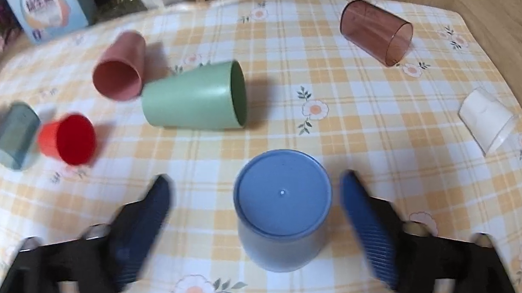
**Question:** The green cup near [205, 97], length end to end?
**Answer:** 0.115 m

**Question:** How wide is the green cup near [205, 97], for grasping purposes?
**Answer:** 0.060 m

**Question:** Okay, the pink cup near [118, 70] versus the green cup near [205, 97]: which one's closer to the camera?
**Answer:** the green cup

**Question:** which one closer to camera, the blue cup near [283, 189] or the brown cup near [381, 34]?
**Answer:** the blue cup

